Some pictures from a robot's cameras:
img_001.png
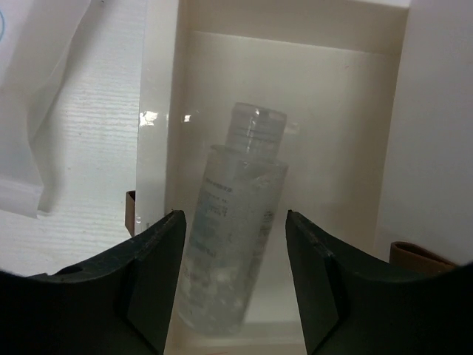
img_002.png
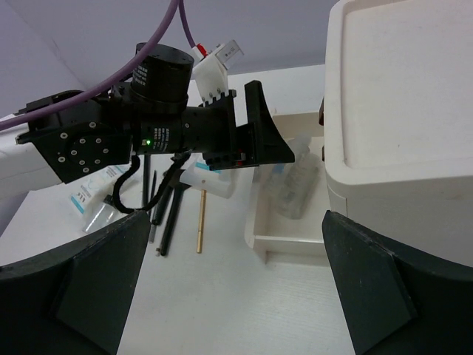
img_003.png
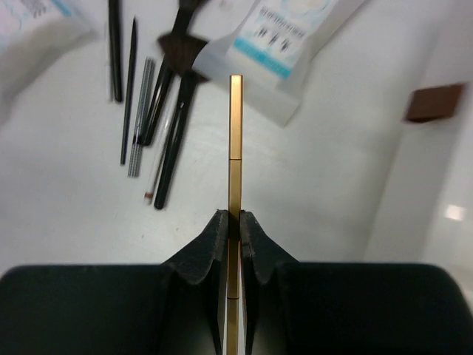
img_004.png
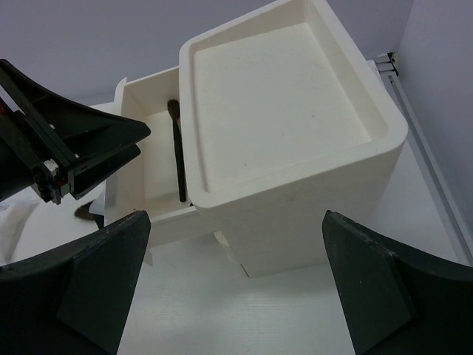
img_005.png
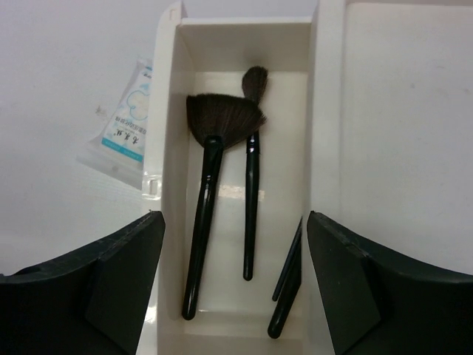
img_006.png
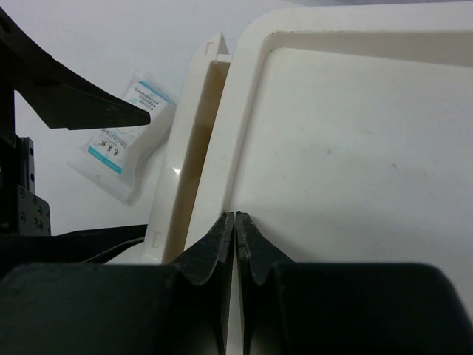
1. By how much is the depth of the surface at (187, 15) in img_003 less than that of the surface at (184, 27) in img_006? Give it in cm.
14.3 cm
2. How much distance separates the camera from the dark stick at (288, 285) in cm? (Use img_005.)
approx. 21.9 cm
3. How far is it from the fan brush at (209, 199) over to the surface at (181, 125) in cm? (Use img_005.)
approx. 6.2 cm
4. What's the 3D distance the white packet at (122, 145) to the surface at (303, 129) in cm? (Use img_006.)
approx. 30.1 cm
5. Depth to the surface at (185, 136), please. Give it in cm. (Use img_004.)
approx. 30.7 cm
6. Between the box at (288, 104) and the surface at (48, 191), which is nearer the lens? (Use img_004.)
the surface at (48, 191)
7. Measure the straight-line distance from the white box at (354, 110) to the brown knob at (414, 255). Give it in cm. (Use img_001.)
approx. 12.9 cm
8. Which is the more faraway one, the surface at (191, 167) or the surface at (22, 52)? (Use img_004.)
the surface at (22, 52)
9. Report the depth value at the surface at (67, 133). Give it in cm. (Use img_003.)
approx. 32.3 cm
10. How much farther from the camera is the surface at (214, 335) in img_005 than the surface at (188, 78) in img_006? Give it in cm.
4.1 cm
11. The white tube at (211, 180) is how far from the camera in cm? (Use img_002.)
approx. 56.3 cm
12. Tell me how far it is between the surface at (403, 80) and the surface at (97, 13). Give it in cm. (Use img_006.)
approx. 50.6 cm
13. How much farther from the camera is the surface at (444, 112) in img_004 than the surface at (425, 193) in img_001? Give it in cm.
39.4 cm
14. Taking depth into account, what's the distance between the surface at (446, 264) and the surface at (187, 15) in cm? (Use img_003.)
approx. 30.9 cm
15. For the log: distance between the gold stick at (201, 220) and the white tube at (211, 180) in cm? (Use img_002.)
approx. 8.0 cm
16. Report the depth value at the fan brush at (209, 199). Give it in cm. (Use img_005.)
approx. 23.5 cm
